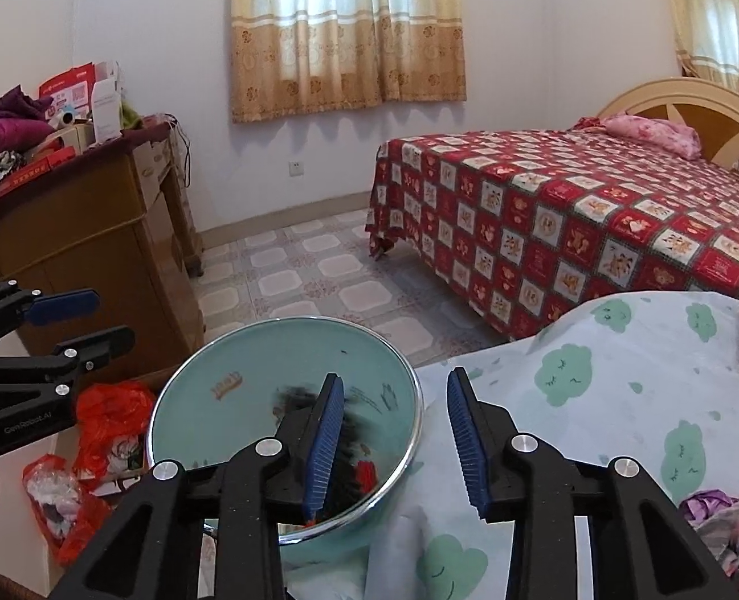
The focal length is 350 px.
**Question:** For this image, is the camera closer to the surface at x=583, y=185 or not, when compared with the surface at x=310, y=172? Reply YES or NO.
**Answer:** YES

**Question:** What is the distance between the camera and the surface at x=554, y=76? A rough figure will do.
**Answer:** roughly 2.2 m

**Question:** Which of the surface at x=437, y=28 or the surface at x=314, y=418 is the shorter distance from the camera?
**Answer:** the surface at x=314, y=418

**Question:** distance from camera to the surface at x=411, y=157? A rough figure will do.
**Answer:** roughly 1.1 m

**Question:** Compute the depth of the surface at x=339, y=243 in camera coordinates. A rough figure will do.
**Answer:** roughly 1.9 m

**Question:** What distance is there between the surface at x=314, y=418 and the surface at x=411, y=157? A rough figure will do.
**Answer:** roughly 1.2 m

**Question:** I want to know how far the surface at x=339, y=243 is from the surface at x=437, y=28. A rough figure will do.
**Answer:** roughly 1.6 m

